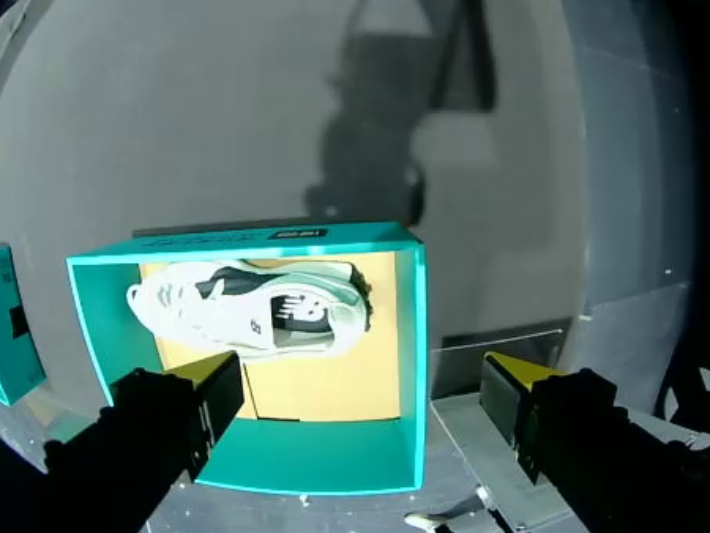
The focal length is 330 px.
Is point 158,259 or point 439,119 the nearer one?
point 158,259

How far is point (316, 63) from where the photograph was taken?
1.150 ft

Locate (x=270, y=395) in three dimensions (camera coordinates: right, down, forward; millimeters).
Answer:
(-122, 186, 447)

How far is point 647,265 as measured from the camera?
3.979ft

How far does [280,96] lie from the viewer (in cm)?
36.1

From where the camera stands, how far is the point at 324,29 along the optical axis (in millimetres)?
339

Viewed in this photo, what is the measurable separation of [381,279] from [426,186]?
0.126m

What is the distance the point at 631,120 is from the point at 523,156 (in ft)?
4.450

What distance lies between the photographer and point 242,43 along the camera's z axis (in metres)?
0.342

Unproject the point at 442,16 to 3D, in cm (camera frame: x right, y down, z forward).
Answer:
(11.0, -32.1, 33.1)

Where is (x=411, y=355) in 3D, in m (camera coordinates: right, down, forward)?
(0.057, 0.093, 0.334)

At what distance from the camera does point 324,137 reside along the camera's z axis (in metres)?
0.374

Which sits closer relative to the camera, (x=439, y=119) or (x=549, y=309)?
(x=439, y=119)

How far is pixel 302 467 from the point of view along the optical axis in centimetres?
36.8

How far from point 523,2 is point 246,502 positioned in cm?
99.5

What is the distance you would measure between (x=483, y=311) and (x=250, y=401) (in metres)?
0.356

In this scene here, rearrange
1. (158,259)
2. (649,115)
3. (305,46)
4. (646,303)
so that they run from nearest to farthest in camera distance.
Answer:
(158,259), (305,46), (649,115), (646,303)

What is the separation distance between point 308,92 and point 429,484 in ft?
2.161

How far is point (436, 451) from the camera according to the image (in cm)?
48.5

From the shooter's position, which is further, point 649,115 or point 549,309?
point 649,115

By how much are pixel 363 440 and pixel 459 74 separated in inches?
19.52

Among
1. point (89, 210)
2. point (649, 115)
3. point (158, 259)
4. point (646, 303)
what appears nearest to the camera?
point (158, 259)

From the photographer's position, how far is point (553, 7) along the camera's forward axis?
1.039 feet
